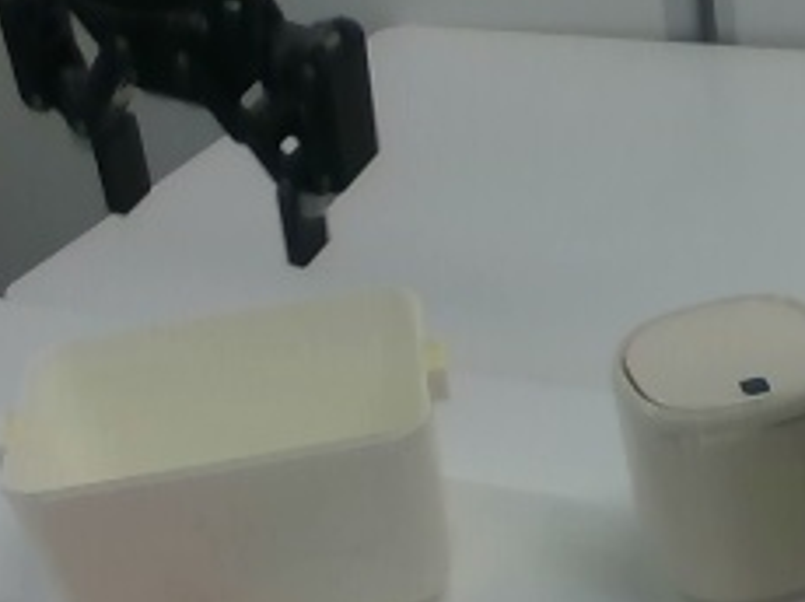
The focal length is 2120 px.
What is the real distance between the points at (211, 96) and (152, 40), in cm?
3.0
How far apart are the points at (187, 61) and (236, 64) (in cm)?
1.7
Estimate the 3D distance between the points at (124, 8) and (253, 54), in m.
0.05
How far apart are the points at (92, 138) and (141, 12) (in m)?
0.10
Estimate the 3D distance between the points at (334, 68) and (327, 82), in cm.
0.6
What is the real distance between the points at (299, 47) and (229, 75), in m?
0.03
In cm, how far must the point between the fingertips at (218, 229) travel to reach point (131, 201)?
3.8
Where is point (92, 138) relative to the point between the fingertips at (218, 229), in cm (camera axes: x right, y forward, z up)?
-4.3, -2.4, 3.1
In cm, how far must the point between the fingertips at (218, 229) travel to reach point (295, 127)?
6.6
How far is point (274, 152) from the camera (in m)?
0.77
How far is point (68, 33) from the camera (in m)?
0.80
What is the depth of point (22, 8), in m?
0.78
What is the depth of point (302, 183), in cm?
78.1
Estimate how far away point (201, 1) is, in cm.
72.3
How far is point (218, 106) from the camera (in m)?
0.76
